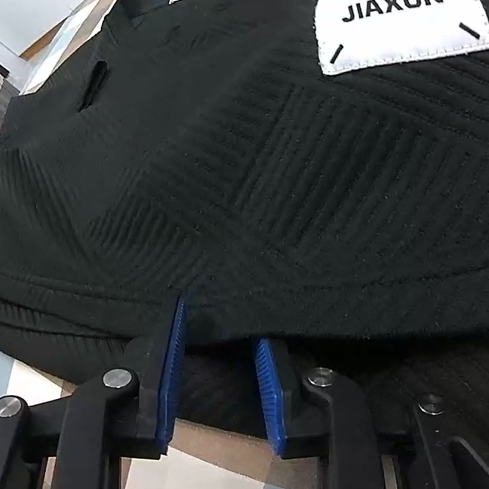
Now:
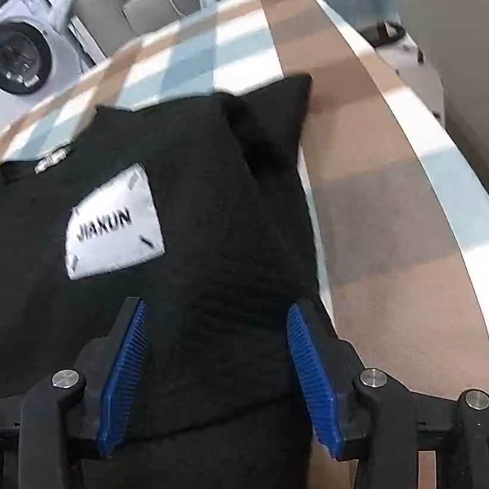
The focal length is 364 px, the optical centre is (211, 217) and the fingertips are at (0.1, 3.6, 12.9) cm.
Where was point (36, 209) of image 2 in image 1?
[180, 37]
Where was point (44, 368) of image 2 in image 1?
[246, 214]
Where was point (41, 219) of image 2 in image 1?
[189, 46]
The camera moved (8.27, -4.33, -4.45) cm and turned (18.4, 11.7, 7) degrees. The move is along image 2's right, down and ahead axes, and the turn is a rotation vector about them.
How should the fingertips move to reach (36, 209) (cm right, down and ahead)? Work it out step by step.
Same point in image 1: (180, 37)
Lens distortion: too large to triangulate
Estimated depth ≈ 32.9 cm
Right of the camera ≈ -17.3 cm
Down from the camera ≈ -0.8 cm
Offset = (right, down, depth) − fingertips = (-17.3, -0.8, 32.9) − (0.1, 3.6, 12.9) = (-17.4, -4.4, 20.0) cm
Is that point where the fingertips would close? no
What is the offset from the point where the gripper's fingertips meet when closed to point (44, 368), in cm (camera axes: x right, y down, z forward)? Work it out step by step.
Same point in image 1: (246, 214)
Lens distortion: too large to triangulate
Estimated depth ≈ 18.3 cm
Right of the camera ≈ -9.8 cm
Down from the camera ≈ 8.8 cm
Offset = (right, down, depth) − fingertips = (-9.8, 8.8, 18.3) − (0.1, 3.6, 12.9) = (-9.9, 5.2, 5.4) cm
Is that point where the fingertips would close? no
